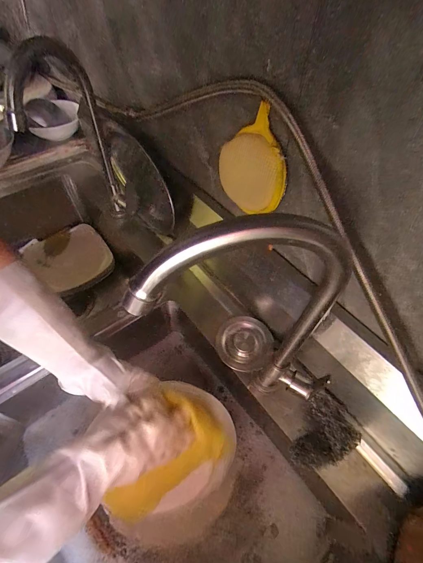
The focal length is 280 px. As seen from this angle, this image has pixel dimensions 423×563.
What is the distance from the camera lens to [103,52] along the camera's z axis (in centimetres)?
48.6

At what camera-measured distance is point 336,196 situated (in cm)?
27.2

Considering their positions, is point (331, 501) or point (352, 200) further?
point (331, 501)

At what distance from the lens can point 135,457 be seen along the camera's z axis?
0.313 metres

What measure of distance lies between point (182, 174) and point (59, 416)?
472 millimetres

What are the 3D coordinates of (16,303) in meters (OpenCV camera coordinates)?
(-0.224, 0.025, 0.321)

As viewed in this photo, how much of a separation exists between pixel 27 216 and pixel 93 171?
0.191 meters

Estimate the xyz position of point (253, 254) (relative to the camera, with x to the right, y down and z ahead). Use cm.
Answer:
(6.0, -3.8, 40.1)

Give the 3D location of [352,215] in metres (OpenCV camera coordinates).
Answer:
(0.135, -0.064, 0.270)

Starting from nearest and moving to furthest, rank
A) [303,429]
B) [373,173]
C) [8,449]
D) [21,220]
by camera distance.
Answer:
[373,173] → [303,429] → [8,449] → [21,220]

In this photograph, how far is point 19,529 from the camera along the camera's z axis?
253 mm

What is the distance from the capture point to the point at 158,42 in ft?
1.240

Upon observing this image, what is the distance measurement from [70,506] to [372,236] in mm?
403

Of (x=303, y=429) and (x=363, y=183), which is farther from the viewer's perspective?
(x=303, y=429)

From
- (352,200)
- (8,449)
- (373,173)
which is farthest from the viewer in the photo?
(8,449)

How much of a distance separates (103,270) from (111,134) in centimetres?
31.4

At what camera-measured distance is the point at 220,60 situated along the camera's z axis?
0.352 meters

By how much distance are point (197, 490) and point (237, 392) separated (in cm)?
15.7

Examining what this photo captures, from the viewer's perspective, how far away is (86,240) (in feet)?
2.328

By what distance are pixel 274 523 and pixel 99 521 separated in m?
0.247

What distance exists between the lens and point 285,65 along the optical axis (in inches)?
9.95

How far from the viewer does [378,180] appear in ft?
0.780

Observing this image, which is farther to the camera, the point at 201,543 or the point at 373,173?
the point at 201,543
